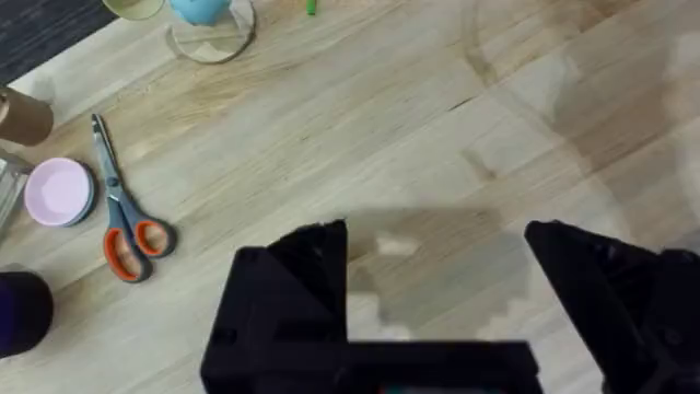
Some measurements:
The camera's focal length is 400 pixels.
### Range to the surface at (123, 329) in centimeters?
44.6 centimetres

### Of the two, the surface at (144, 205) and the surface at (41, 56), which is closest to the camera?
the surface at (144, 205)

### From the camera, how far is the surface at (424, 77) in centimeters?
44.7 centimetres

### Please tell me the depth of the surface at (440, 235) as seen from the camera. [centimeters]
42.1 centimetres

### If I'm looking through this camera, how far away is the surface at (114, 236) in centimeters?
45.5 centimetres

